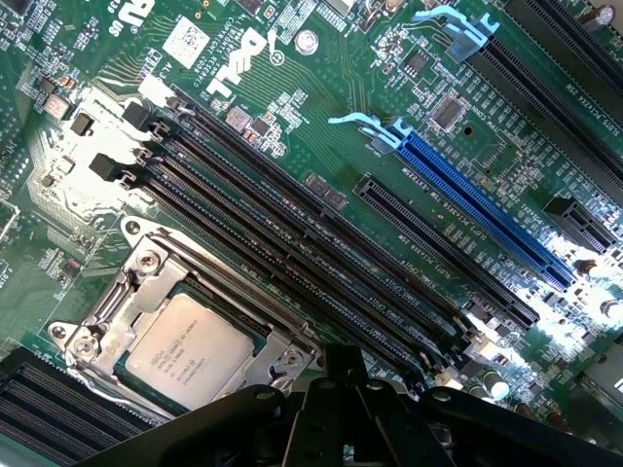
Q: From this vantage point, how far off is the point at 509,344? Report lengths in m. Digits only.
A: 0.162
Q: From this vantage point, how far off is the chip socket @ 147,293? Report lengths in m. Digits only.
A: 0.145
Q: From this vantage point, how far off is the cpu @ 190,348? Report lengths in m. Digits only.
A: 0.150
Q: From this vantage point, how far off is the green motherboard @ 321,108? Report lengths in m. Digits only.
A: 0.137
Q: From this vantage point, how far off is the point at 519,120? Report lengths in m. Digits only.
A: 0.140
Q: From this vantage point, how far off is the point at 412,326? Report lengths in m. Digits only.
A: 0.156
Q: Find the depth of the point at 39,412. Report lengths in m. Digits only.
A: 0.160
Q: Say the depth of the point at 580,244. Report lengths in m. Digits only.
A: 0.152
